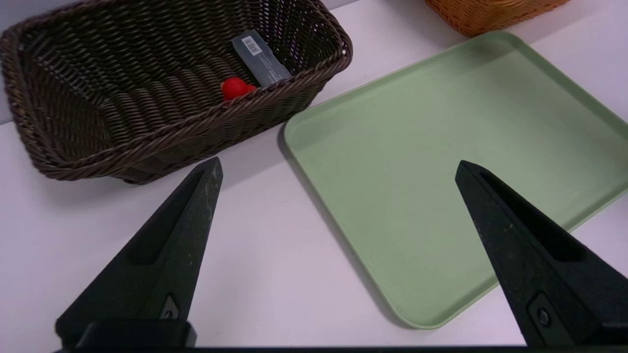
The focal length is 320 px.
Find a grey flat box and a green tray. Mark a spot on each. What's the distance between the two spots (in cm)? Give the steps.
Grey flat box: at (259, 58), depth: about 39.6 cm
Green tray: at (441, 146), depth: about 37.8 cm
Offset in the image plane: about 24.8 cm
Depth offset = 39.6 - 37.8 = 1.8 cm
Straight-line distance = sqrt(offset in the image plane^2 + depth offset^2) = sqrt(24.8^2 + 1.8^2) = 24.9 cm
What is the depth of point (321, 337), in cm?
28.1
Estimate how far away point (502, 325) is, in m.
0.29
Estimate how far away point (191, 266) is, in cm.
9.1
